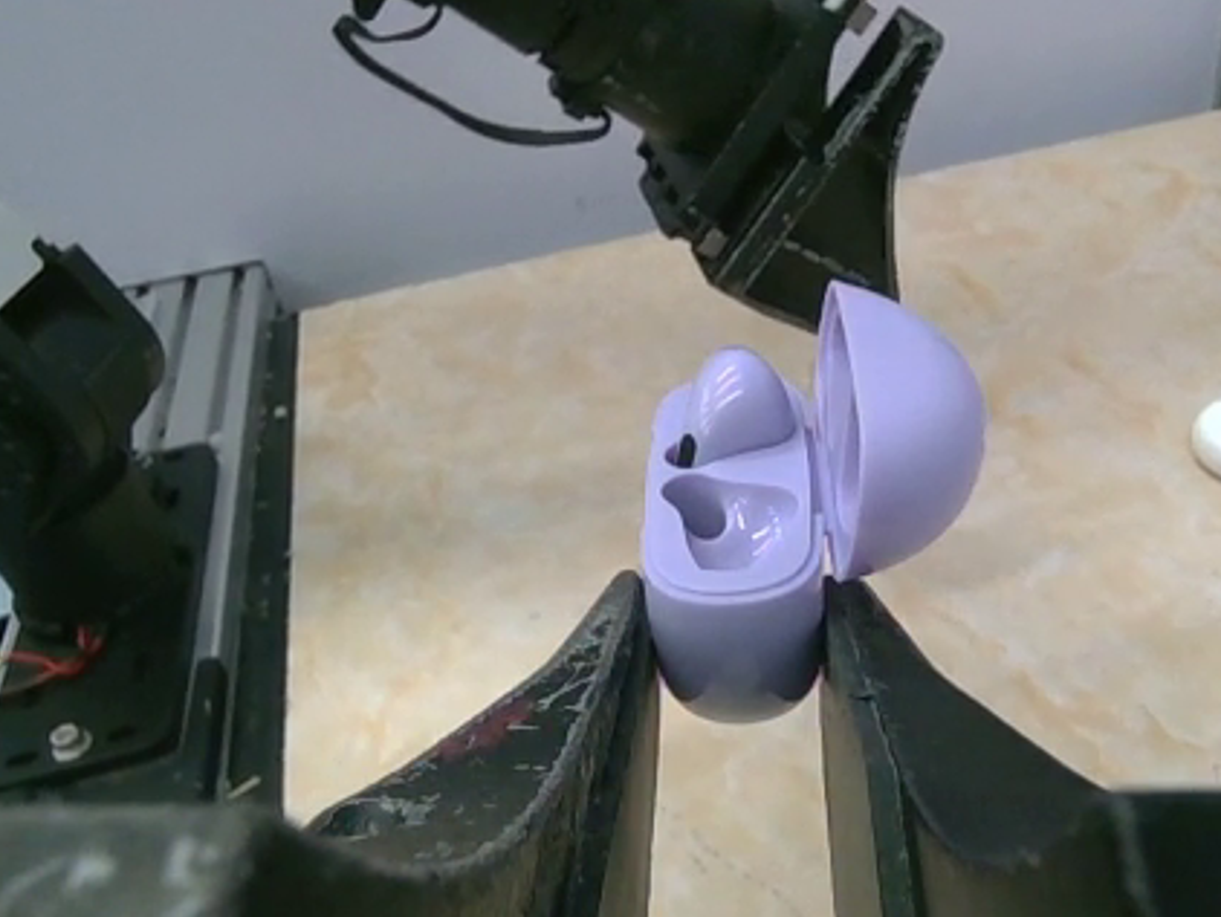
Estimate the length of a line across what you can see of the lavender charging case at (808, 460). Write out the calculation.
Actual span ≈ 4.7 cm
Edges: (654, 640), (926, 324)
Apparent span = √((926 - 654)² + (640 - 324)²) = 417 px
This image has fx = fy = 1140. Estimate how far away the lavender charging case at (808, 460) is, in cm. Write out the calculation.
Distance from the camera = focal length × actual span / apparent span = 1140 × 4.7 / 417 = 12.8 cm
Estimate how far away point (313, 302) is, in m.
0.763
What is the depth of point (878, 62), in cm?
33.1
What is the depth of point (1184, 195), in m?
0.718
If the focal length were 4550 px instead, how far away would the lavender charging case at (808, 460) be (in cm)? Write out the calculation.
Distance from the camera = focal length × actual span / apparent span = 4550 × 4.7 / 417 = 51.3 cm
